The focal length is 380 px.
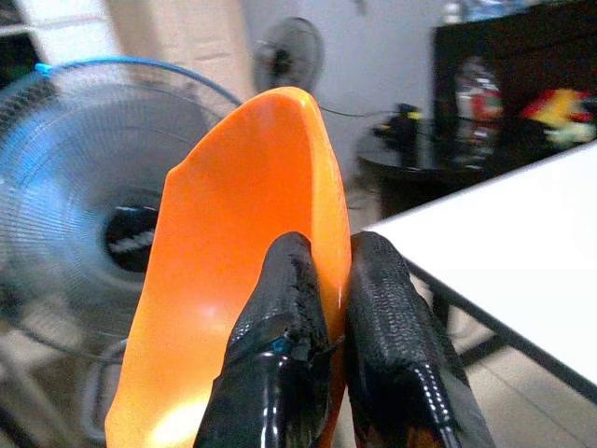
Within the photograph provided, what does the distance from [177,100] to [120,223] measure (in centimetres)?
16.8

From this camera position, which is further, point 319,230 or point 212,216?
point 212,216

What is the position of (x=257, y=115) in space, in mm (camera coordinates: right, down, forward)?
(-14, -37, 132)

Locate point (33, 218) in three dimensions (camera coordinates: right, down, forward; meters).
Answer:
(-0.311, -0.003, 0.442)

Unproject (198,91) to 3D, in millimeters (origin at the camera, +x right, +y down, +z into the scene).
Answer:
(-128, -165, 482)

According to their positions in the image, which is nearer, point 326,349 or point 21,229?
point 326,349

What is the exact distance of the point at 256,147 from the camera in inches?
5.58

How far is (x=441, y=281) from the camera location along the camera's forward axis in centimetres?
35.3

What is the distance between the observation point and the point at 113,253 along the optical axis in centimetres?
47.1

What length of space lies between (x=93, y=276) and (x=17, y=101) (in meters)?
0.218

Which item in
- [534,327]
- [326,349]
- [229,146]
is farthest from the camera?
[534,327]

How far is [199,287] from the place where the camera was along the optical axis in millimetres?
187

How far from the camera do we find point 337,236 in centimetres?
7.7

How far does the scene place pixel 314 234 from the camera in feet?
0.258

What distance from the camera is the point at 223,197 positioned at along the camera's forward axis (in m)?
0.173

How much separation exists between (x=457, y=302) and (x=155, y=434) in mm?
255

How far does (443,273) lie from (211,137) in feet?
0.918

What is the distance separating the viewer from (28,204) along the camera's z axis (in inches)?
17.32

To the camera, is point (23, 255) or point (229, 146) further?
point (23, 255)

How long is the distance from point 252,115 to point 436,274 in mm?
287

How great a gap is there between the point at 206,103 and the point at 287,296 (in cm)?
46.8

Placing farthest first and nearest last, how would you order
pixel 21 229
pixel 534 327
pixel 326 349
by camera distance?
pixel 21 229, pixel 534 327, pixel 326 349

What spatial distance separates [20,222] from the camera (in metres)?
0.439
